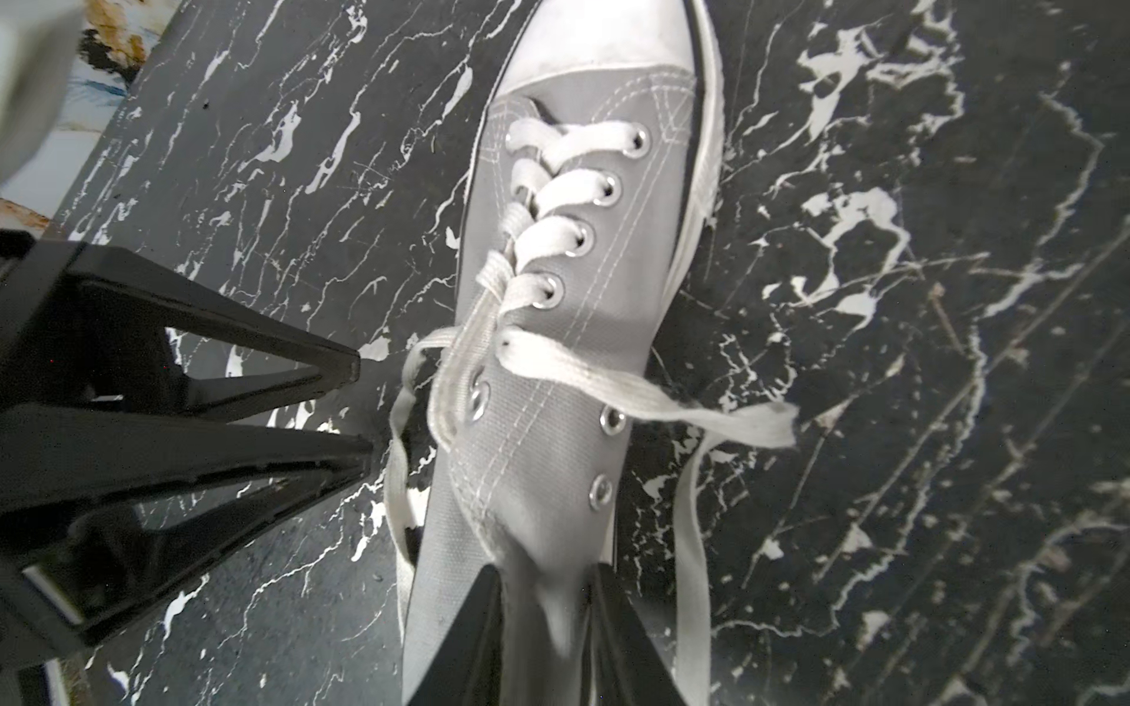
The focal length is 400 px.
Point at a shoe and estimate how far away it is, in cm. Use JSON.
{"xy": [598, 150], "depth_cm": 11.6}
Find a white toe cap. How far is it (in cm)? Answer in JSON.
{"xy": [582, 35], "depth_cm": 12.9}
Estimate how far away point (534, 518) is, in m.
0.088
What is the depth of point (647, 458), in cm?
13.6
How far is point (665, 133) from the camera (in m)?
0.115
